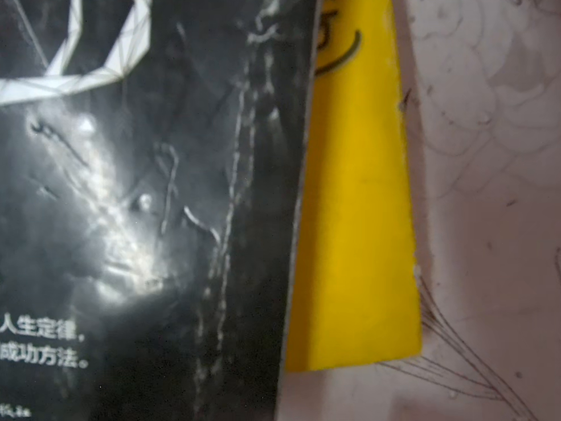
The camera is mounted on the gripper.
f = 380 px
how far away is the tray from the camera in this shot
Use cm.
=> This photo doesn't show any tray.
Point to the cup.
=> No cup in view, so I can't say.
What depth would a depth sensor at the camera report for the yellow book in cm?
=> About 9 cm.
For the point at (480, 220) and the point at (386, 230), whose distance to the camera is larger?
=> The point at (480, 220).
